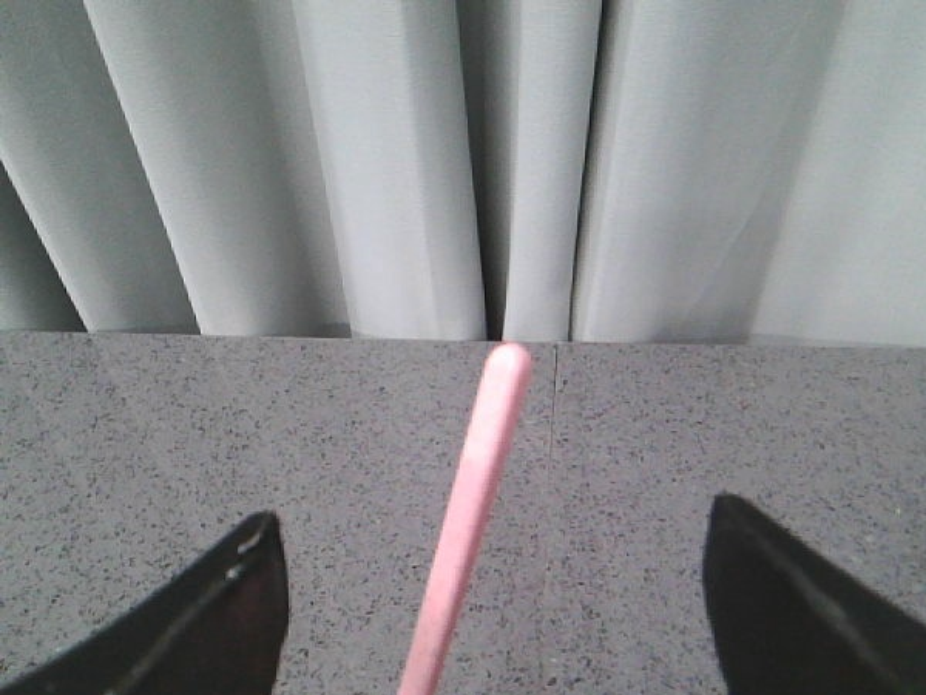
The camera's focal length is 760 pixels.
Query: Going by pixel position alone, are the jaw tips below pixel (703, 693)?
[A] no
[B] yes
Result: [A]
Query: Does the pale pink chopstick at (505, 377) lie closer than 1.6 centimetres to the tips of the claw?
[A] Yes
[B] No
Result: [B]
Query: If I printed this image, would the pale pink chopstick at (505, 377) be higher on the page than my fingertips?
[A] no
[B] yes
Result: [B]
